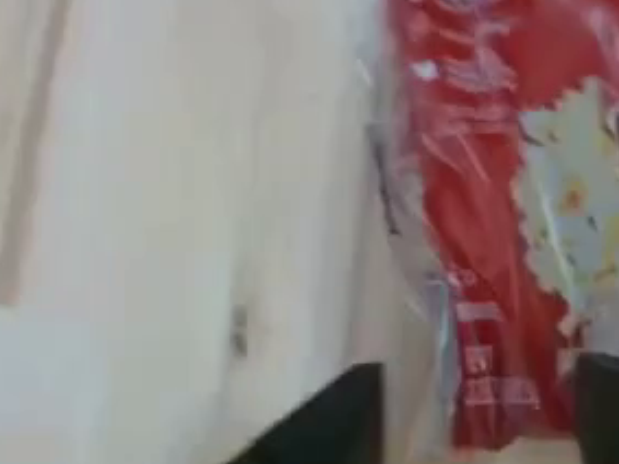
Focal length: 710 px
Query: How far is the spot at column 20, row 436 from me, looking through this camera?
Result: ~15.5 centimetres
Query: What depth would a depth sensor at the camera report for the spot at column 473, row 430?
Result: ~13.6 centimetres
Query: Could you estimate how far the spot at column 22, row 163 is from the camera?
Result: ~16.7 centimetres
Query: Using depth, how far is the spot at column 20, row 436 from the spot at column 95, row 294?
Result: ~3.3 centimetres
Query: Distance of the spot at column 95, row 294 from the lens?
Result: ~15.9 centimetres
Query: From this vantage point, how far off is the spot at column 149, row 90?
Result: ~16.5 centimetres
